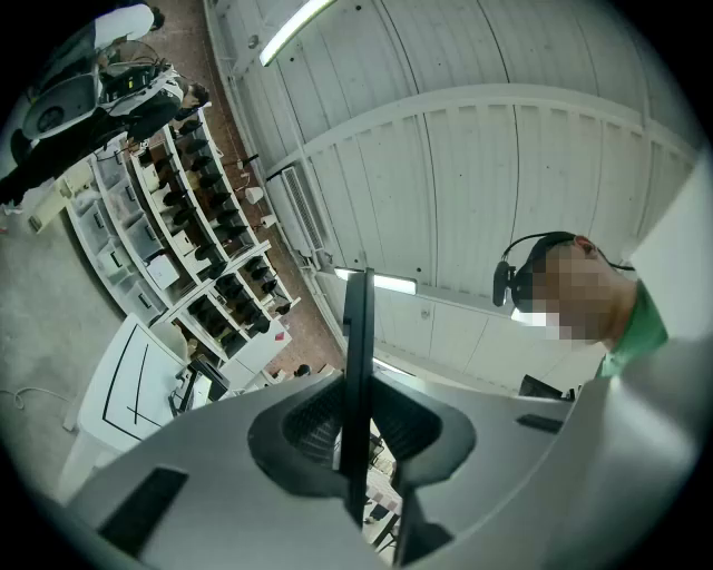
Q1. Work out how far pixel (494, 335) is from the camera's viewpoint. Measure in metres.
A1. About 1.917m.

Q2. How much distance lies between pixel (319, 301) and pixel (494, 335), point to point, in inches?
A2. About 130.4in.

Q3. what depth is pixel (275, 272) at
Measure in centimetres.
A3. About 237.3cm.

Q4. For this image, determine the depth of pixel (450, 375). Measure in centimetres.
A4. About 281.0cm.

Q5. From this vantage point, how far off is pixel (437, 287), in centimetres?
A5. About 210.9cm.

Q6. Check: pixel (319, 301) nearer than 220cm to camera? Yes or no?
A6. No.

